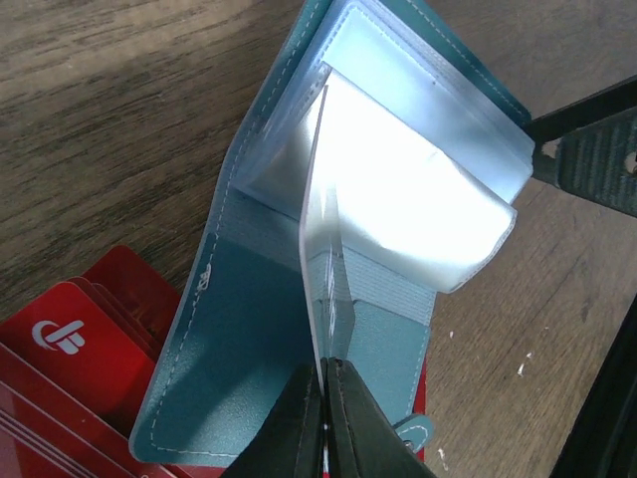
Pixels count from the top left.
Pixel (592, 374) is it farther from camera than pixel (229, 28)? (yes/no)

yes

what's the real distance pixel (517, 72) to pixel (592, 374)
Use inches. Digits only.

7.9

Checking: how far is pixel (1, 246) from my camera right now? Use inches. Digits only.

3.6

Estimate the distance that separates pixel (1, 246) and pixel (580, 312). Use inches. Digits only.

11.6

